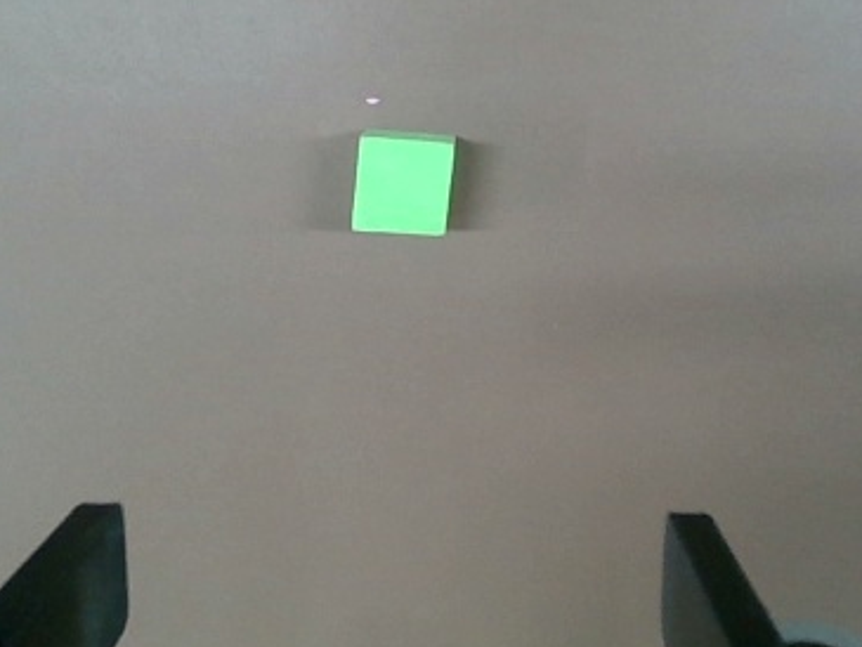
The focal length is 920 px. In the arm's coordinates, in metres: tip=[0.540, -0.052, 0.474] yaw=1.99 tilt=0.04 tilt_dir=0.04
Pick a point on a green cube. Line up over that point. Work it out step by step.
Green cube: pixel (402, 197)
Spot straight below the gripper: (448, 228)
Offset right in the image: about -0.028 m
Offset up in the image: about 0.021 m
Image right, in the arm's axes = (cos(yaw), sin(yaw)) = (cos(1.99), sin(1.99)) = (-0.407, 0.913)
Image up, in the arm's axes = (-sin(yaw), cos(yaw)) = (-0.913, -0.407)
Move = offset right * image right + offset up * image up = -0.028 * (-0.407, 0.913) + 0.021 * (-0.913, -0.407) = (-0.008, -0.034) m
Goal = tip + move = (0.540, -0.052) + (-0.008, -0.034) = (0.532, -0.086) m
Distance to move = sqrt((-0.008)^2 + (-0.034)^2) = 0.035 m
Already lined up (within 0.02 m)? 0.035 >= 0.02, so no
